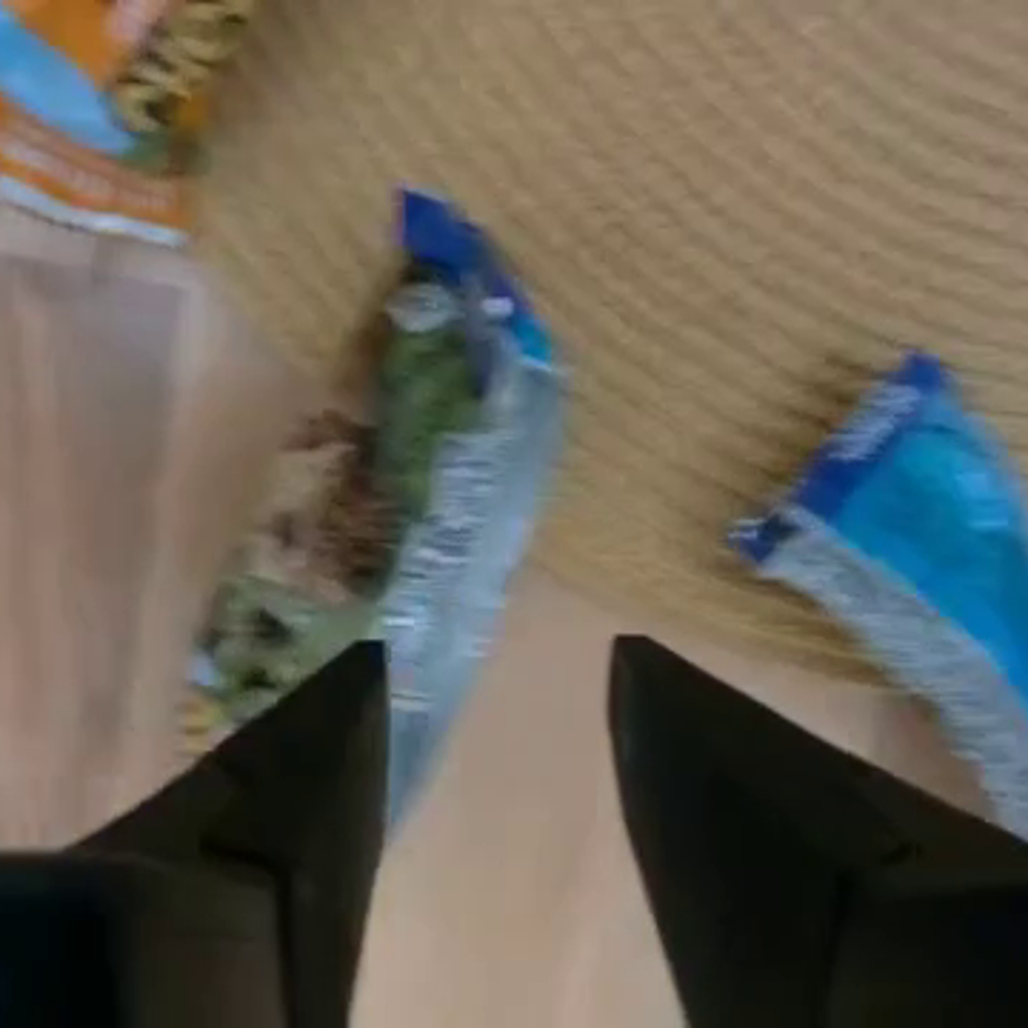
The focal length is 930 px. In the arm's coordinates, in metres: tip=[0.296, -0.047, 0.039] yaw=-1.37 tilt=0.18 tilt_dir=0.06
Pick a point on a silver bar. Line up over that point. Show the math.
Silver bar: at (412, 489)
Where the gripper would land: (474, 588)
Error right in the picture ≈ -0.010 m
Error up in the picture ≈ 0.019 m
Picture right, in the arm's axes = (cos(yaw), sin(yaw)) = (cos(-1.37), sin(-1.37)) = (0.199, -0.980)
Picture up, in the arm's axes = (-sin(yaw), cos(yaw)) = (0.980, 0.199)
Move = error right × picture right + error up × picture up = -0.010 × (0.199, -0.980) + 0.019 × (0.980, 0.199) = (0.017, 0.014) m
Target = tip + move = (0.296, -0.047) + (0.017, 0.014) = (0.313, -0.033) m
Length of the move = √(0.017² + 0.014²) = 0.022 m
Lined up already (within 0.02 m)? 0.022 ≥ 0.02, so no
